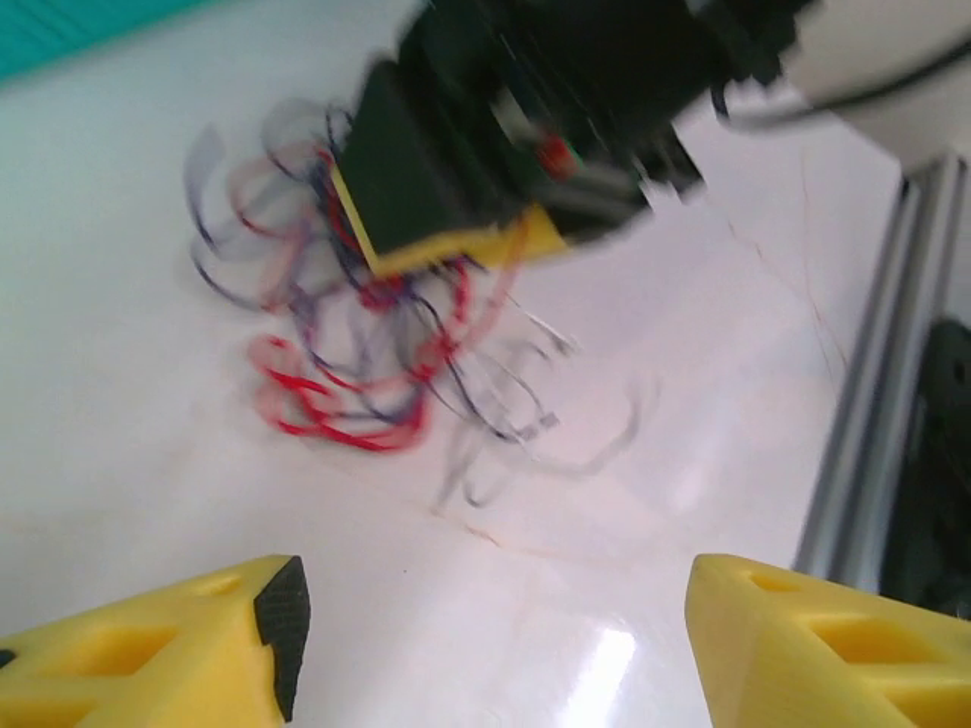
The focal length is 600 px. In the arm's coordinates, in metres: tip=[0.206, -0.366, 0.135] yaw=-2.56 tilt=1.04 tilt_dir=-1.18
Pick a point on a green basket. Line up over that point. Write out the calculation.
Green basket: at (41, 31)
Spot straight below the gripper: (384, 660)
Gap right in the image ≈ -0.161 m
Gap up in the image ≈ 0.216 m
Image right, in the arm's axes = (cos(yaw), sin(yaw)) = (cos(-2.56), sin(-2.56)) = (-0.836, -0.549)
Image up, in the arm's axes = (-sin(yaw), cos(yaw)) = (0.549, -0.836)
Move = gap right × image right + gap up × image up = -0.161 × (-0.836, -0.549) + 0.216 × (0.549, -0.836) = (0.253, -0.092) m
New position = tip + move = (0.206, -0.366) + (0.253, -0.092) = (0.459, -0.458) m
Distance to move = √(0.253² + (-0.092)²) = 0.269 m
Lined up before moving (within 0.02 m)? 0.269 ≥ 0.02, so no
